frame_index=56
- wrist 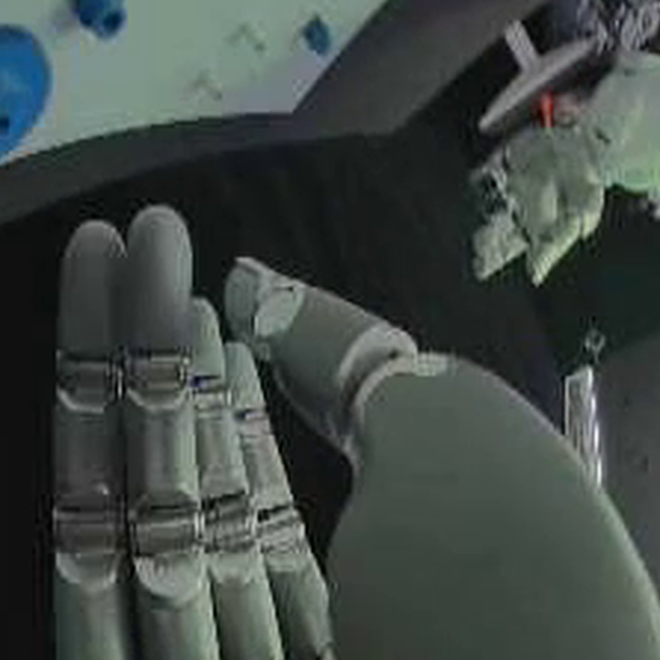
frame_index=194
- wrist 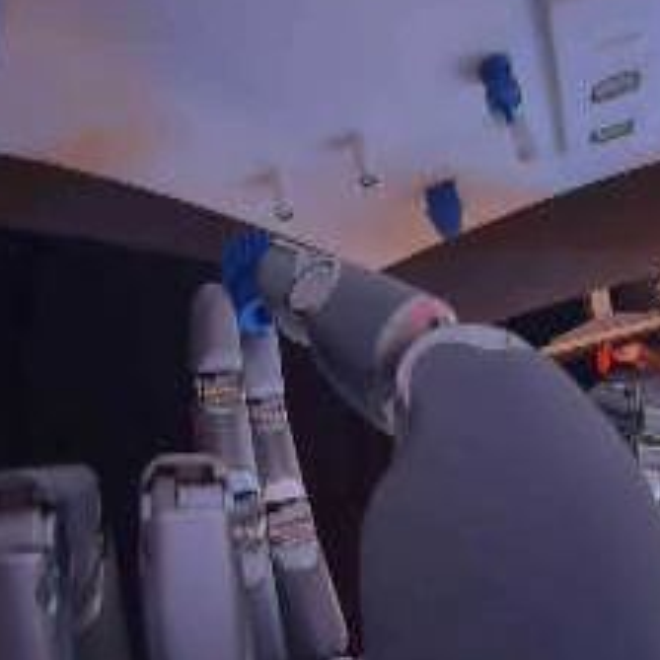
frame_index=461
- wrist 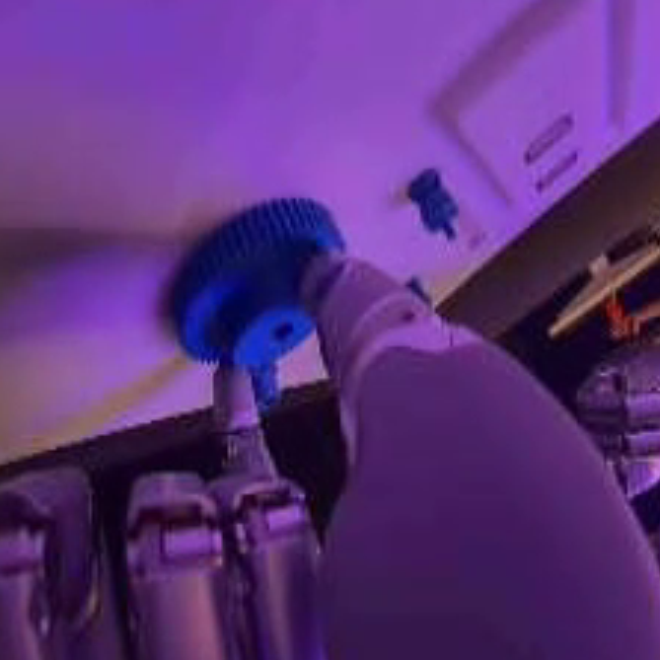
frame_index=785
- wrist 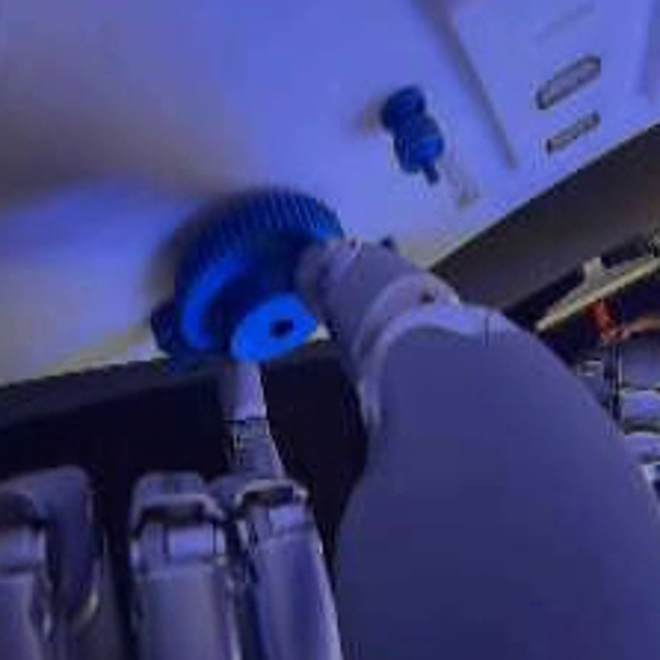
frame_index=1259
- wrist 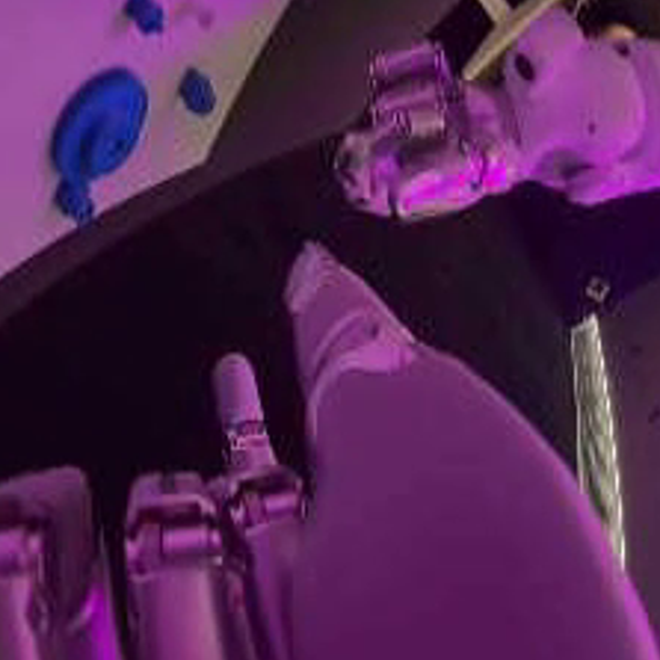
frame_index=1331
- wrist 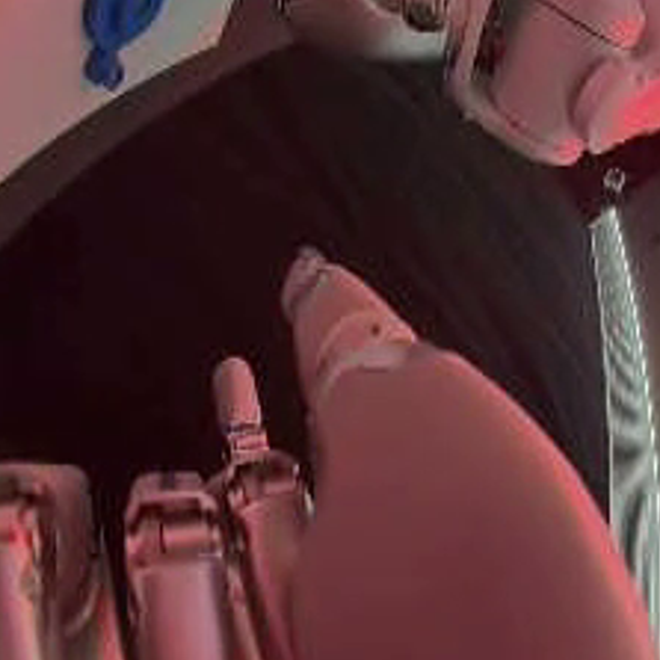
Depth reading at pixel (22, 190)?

I'd say 0.236 meters.

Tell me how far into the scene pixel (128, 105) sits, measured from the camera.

I'd say 0.313 meters.

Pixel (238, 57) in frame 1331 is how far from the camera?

Roughly 0.448 meters from the viewpoint.

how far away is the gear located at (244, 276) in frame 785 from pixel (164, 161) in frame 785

Around 0.042 meters, point to point.

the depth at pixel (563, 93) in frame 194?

0.145 meters or so.

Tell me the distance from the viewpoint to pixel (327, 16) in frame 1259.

Roughly 0.336 meters.

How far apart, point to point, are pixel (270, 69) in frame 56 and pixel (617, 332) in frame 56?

My estimate is 3.163 meters.

